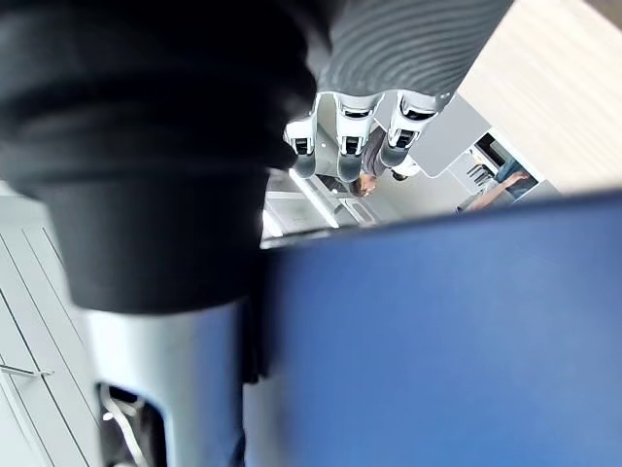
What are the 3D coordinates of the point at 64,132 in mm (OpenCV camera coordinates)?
(-38, -18, 46)

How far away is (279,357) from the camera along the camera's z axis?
0.201ft

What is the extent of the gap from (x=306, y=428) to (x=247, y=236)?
42mm

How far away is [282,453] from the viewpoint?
0.065 metres

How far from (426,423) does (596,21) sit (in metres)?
0.249

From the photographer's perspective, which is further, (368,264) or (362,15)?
(362,15)

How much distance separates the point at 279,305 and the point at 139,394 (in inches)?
1.30

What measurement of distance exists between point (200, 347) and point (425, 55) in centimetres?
9.8

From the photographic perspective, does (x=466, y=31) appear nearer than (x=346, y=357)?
No

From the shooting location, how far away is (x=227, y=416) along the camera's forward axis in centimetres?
6.1

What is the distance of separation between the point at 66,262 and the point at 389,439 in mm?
72

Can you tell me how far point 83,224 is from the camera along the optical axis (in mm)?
53

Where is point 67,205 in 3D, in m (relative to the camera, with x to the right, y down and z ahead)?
(-0.043, -0.007, 0.053)

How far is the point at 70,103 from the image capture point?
0.149ft

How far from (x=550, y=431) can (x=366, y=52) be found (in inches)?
3.69

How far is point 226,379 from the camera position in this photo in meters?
0.061

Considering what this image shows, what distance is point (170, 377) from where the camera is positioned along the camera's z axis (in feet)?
0.190

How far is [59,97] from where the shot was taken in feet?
0.149

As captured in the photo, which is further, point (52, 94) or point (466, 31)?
point (466, 31)

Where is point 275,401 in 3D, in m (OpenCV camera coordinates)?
(-0.006, 0.033, 0.063)

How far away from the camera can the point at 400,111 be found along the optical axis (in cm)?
13.0
